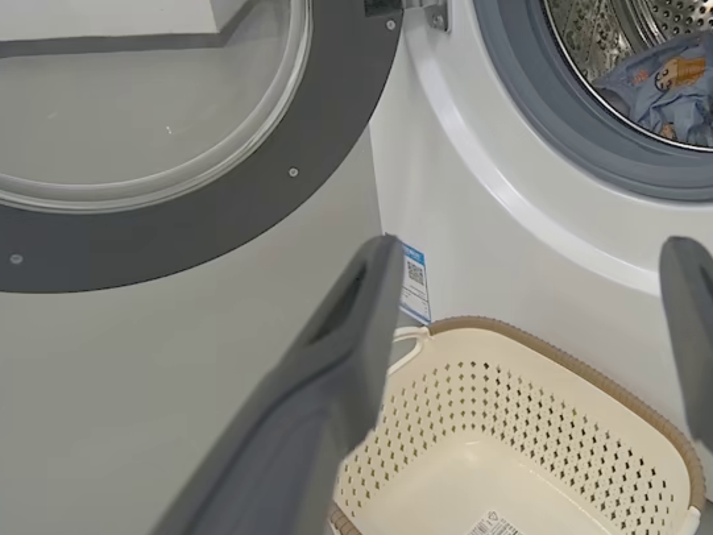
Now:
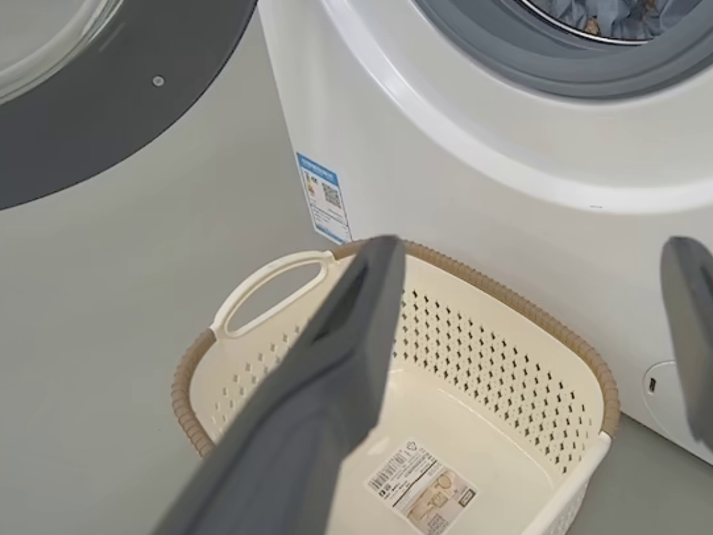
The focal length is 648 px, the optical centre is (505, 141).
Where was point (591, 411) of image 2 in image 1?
[673, 488]
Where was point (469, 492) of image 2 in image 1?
out of view
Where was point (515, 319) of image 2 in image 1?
[600, 399]
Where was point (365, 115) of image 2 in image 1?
[460, 204]
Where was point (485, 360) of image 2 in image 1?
[565, 438]
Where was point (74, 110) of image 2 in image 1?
[223, 198]
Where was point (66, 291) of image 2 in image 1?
[159, 358]
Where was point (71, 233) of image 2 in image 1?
[160, 301]
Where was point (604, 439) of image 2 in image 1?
[699, 515]
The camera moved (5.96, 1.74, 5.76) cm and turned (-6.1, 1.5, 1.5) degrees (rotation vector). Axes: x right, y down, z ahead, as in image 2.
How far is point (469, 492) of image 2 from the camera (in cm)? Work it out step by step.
Same point in image 1: out of view, so can't triangulate
Depth ≈ 48.1 cm
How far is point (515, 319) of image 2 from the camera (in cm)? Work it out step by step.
Same point in image 1: (600, 399)
Lens distortion: small
Corrected for the turn = (600, 399) rotated by (6.1, -1.5, -1.5) degrees = (585, 319)
Shift in x = 585 − 515 = 70 px
Pixels from centre = 585 − 505 = 80 px
Depth = (focal length × move right − pixels from centre × move ahead) / shift = (648 × 5.96 − 80 × 5.76) / 70 = (3862.08 − 460.8) / 70 = 3401.28 / 70 = 48.6 cm
